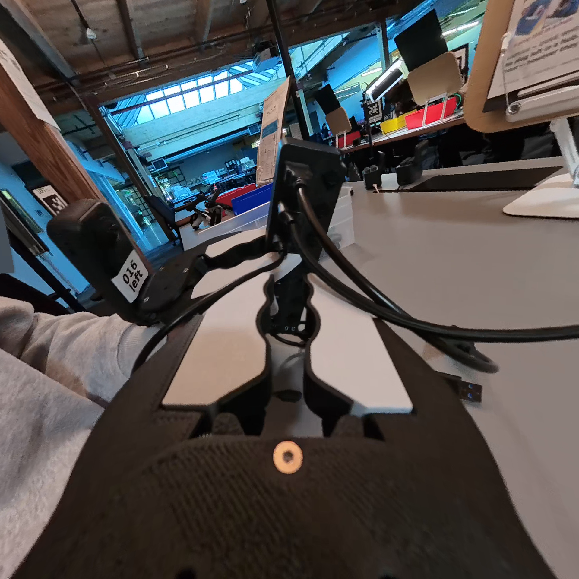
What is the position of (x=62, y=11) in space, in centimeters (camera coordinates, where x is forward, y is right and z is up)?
(326.9, -305.4, 374.0)

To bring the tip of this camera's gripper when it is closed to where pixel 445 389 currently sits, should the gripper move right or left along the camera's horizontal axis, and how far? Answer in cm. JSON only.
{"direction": "right", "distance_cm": 4.5}

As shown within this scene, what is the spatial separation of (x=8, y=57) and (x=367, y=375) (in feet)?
7.56

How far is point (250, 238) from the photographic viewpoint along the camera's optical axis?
21.8cm

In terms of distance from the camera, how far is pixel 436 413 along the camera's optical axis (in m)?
0.06

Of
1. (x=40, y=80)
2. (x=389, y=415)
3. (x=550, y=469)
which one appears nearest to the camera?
(x=389, y=415)

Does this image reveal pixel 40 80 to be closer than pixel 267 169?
No

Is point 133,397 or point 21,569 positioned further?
point 133,397

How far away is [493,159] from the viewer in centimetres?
149.9

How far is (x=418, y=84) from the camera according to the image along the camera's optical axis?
169.6cm

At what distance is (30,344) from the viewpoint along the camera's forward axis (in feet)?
0.92

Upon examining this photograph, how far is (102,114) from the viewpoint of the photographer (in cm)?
496.5

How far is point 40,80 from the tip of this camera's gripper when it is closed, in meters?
6.93

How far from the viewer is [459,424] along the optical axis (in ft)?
0.20

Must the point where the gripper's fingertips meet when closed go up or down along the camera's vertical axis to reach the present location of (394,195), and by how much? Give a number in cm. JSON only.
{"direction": "up", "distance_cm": 23.6}

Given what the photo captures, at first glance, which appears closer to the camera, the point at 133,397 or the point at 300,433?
the point at 133,397

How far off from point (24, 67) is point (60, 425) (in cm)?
661.6

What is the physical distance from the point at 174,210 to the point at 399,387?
4.09 meters

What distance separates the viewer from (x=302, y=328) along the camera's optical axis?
0.929 feet

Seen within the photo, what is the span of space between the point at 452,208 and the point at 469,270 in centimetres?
22.2

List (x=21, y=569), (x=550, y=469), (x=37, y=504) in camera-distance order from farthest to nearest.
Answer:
(x=37, y=504), (x=550, y=469), (x=21, y=569)

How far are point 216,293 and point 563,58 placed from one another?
42.7 centimetres

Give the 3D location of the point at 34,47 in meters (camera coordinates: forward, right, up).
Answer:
(3.646, -3.827, 3.632)

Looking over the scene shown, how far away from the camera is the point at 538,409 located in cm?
15.6

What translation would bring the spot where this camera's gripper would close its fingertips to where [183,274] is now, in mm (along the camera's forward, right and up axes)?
(71, -95, 6)

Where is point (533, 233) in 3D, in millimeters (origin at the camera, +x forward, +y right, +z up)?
(309, 310, 71)

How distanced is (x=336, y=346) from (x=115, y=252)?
7.77 inches
